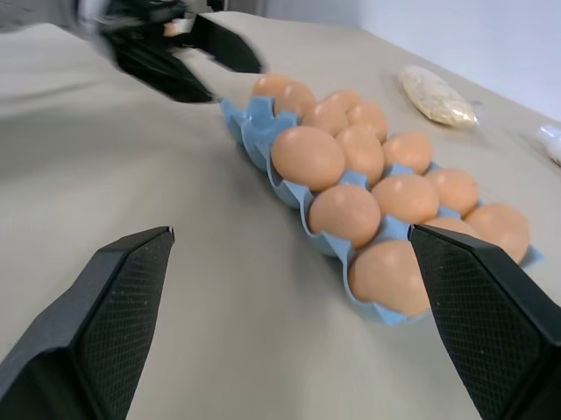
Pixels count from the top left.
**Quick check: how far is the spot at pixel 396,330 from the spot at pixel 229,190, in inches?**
About 5.7in.

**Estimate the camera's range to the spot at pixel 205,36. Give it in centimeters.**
About 28.0cm.

